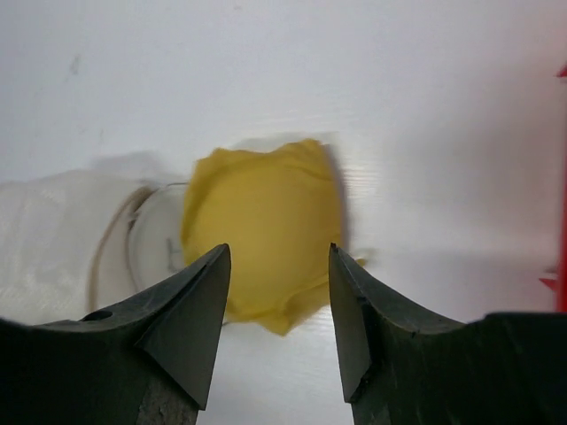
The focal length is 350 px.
In this image, the depth of the surface at column 201, row 78 is roughly 0.379 meters.
In this image, the depth of the surface at column 438, row 158 is roughly 0.289 meters.
In this image, the depth of the surface at column 547, row 173 is roughly 0.260 meters.
The camera's distance to the surface at column 344, row 239 comes out to 0.319 meters.
For the surface at column 112, row 398 versus the surface at column 506, row 230, the deeper object is the surface at column 506, row 230.
The surface at column 506, row 230 and the surface at column 201, row 78 sit about 0.329 meters from each other.
The range from the camera to the surface at column 64, row 111 is 0.461 meters.
